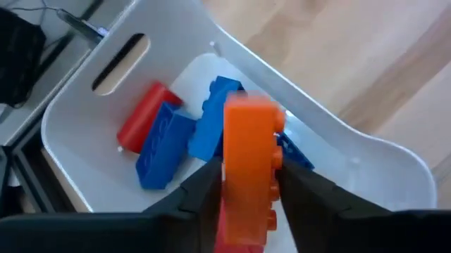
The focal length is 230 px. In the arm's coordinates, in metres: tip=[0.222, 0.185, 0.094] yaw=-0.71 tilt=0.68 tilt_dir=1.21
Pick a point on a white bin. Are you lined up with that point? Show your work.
White bin: pixel (331, 137)
Spot straight below the gripper: (248, 168)
Gap right in the image ≈ 0.051 m
Gap up in the image ≈ 0.030 m
Image right, in the arm's axes = (cos(yaw), sin(yaw)) = (cos(-0.71), sin(-0.71)) = (0.758, -0.652)
Image up, in the arm's axes = (-sin(yaw), cos(yaw)) = (0.652, 0.758)
Move = gap right × image right + gap up × image up = 0.051 × (0.758, -0.652) + 0.030 × (0.652, 0.758) = (0.058, -0.011) m
New position = tip + move = (0.222, 0.185) + (0.058, -0.011) = (0.280, 0.174) m
Length of the move = √(0.058² + (-0.011)²) = 0.059 m
Lined up (within 0.02 m)? 0.059 ≥ 0.02, so no
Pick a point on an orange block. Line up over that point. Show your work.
Orange block: pixel (248, 169)
Spot straight below the gripper: (248, 168)
Gap right in the image ≈ 0.003 m
Gap up in the image ≈ -0.002 m
Image right, in the arm's axes = (cos(yaw), sin(yaw)) = (cos(-0.71), sin(-0.71)) = (0.758, -0.652)
Image up, in the arm's axes = (-sin(yaw), cos(yaw)) = (0.652, 0.758)
Move = gap right × image right + gap up × image up = 0.003 × (0.758, -0.652) + (-0.002) × (0.652, 0.758) = (0.001, -0.003) m
New position = tip + move = (0.222, 0.185) + (0.001, -0.003) = (0.223, 0.182) m
Length of the move = √(0.001² + (-0.003)²) = 0.003 m
Lined up to begin with (within 0.02 m)? 0.003 < 0.02, so yes
